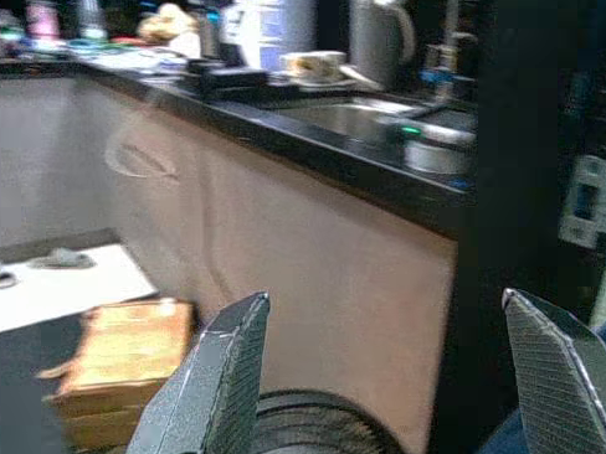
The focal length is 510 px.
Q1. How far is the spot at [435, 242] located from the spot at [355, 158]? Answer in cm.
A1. Around 16.9 centimetres, point to point.

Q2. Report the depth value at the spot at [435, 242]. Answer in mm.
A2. Depth: 640 millimetres.

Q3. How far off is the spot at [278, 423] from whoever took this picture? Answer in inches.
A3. Somewhere near 22.7 inches.

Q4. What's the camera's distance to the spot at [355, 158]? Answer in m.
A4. It's 0.718 metres away.

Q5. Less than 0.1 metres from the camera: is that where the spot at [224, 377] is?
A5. Yes

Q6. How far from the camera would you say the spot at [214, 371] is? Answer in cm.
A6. Estimated at 7.8 centimetres.

